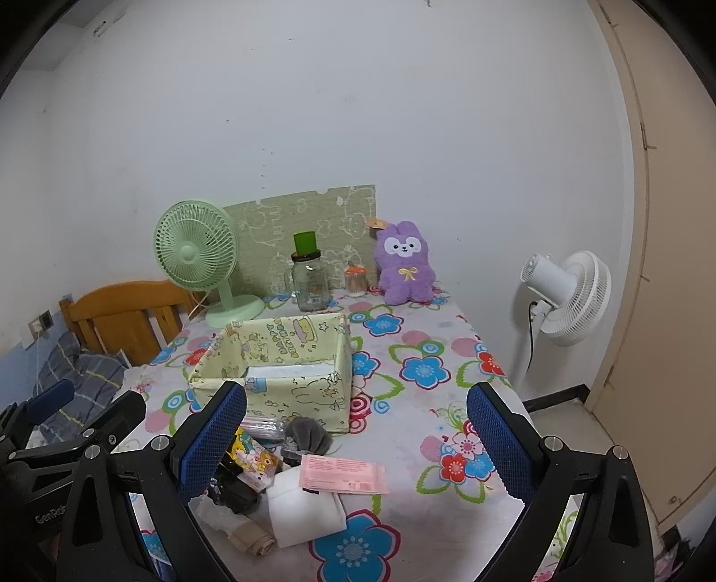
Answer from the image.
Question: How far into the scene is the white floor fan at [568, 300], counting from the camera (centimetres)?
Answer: Somewhere near 58.5 centimetres.

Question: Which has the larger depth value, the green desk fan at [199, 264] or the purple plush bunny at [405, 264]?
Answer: It would be the purple plush bunny.

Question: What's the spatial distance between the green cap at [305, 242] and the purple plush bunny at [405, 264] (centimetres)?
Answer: Somewhere around 23.9 centimetres.

